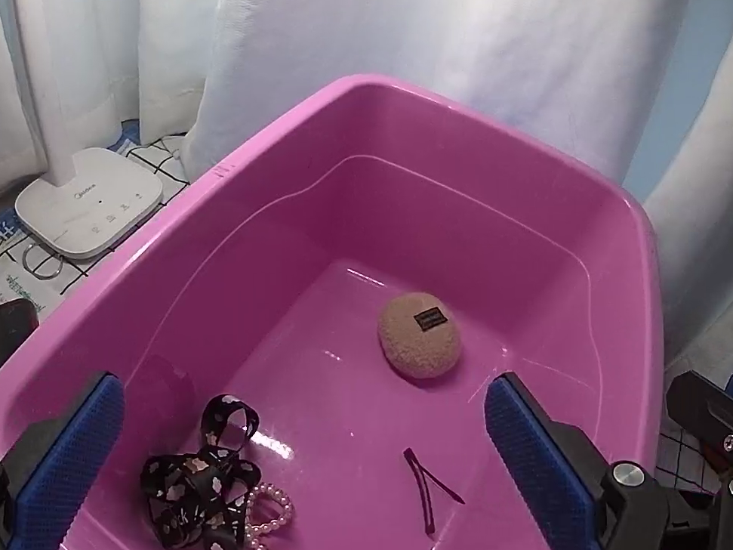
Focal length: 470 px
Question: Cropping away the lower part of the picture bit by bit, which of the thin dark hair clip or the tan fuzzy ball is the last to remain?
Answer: the tan fuzzy ball

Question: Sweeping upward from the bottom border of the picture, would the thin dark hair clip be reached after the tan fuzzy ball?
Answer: no

